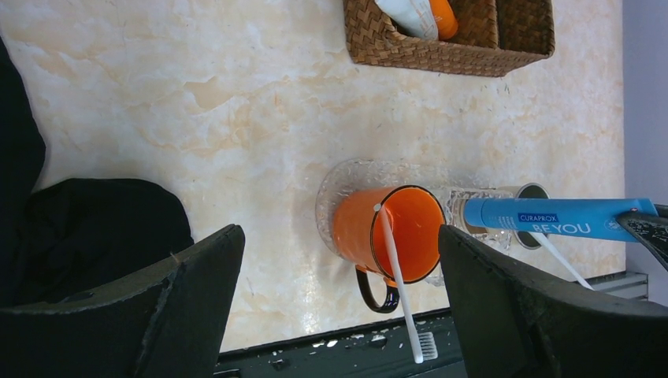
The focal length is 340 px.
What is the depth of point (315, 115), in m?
0.36
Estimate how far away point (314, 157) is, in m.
0.36
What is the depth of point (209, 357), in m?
0.11
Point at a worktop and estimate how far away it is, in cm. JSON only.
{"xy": [198, 87], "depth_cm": 31.1}
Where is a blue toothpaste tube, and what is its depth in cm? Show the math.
Position in the image: (552, 219)
Endpoints: (560, 199), (560, 235)
Size in pixels = 235 − 199 = 36 px
Actual size ≈ 2.8 cm
Distance from the camera = focal length × actual size ÷ size in pixels = 340 × 2.8 ÷ 36 = 26.4 cm
